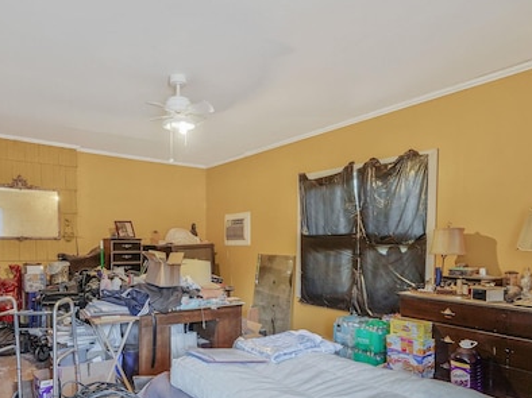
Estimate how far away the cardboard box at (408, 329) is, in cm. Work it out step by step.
Edges: (389, 325), (432, 331)
Real size ≈ 37.1 cm
Apparent size = sqrt((432 - 389)^2 + (331 - 325)^2) = 43 px
Focal length ≈ 380 px
Depth = focal length * real size / apparent size = 380 * 37.1 / 43 = 327.9 cm
